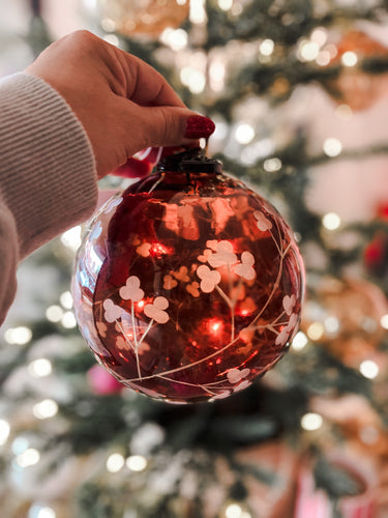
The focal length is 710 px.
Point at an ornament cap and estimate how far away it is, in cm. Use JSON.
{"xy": [190, 163], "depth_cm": 32.0}
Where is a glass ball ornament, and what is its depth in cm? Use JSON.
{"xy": [188, 284], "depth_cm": 28.7}
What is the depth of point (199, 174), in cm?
31.9
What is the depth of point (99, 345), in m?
0.309
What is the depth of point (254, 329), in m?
0.298
